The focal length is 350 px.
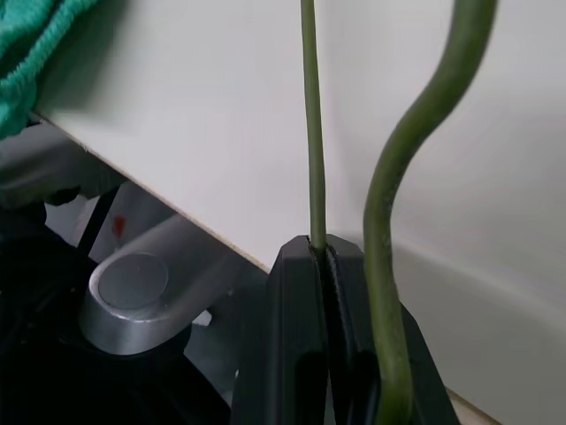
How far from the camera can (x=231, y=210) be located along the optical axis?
0.133 metres

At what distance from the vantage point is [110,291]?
0.923ft

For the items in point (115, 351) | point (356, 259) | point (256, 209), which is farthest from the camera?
point (115, 351)

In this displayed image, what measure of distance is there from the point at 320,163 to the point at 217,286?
27.2 centimetres

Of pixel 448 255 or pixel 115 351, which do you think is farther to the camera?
pixel 115 351

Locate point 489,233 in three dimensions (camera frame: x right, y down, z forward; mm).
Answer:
(54, 5, 90)

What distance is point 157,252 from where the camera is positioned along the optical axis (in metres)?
0.306

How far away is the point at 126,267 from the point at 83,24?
192 mm

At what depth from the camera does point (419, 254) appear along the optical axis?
0.316 ft

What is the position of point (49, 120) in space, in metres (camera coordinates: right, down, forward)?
(-0.117, -0.046, 0.175)

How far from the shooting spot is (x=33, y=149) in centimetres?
39.2

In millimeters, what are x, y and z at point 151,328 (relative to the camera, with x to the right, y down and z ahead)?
(-102, 93, 279)

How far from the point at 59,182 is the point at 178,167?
35.1 cm

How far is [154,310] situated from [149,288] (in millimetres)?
19

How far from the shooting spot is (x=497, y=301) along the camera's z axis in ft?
0.298

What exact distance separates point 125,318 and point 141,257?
54 mm

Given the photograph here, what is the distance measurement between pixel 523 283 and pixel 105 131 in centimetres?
17.1

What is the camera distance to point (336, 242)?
8.3 centimetres

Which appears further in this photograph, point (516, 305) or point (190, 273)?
point (190, 273)

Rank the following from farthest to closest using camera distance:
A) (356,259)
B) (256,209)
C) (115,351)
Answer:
(115,351) > (256,209) > (356,259)

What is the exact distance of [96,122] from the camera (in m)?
0.164

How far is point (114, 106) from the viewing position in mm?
160
